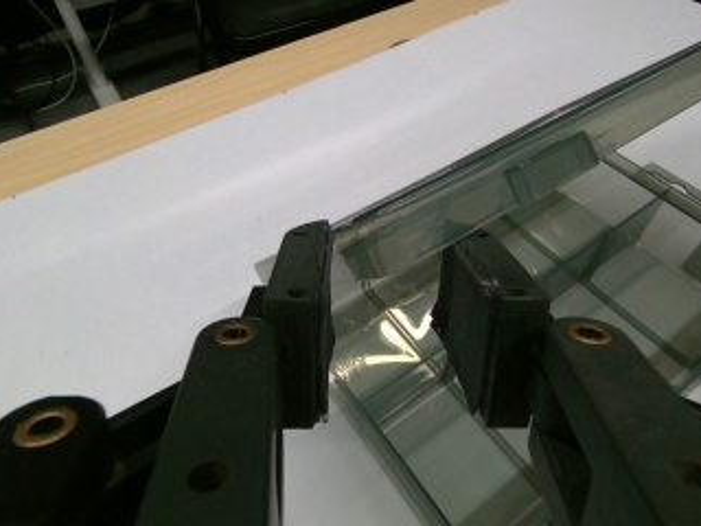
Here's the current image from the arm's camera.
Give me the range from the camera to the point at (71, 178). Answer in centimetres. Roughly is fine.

31cm

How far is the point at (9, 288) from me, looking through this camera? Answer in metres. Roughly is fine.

0.26m

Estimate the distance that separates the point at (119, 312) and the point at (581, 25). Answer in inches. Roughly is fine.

17in

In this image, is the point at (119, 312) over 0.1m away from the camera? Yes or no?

yes

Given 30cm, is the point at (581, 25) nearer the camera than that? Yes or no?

no

